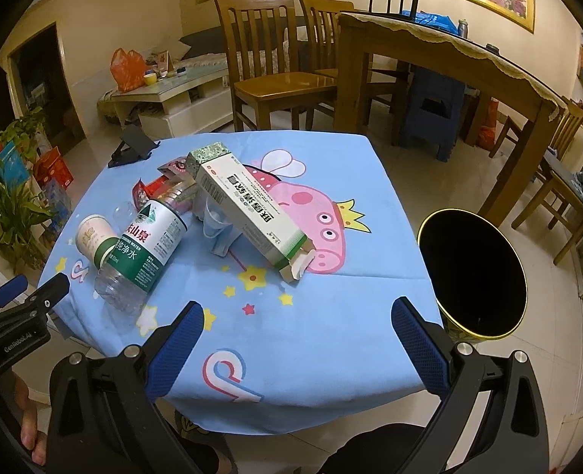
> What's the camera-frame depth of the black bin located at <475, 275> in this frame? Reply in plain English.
Close to 0.373 meters.
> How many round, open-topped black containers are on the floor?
Just one
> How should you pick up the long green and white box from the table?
Grip it gently across its narrow sides so you don't crush it, and lift it clear of the items beside it.
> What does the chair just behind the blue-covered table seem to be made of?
Brown wood
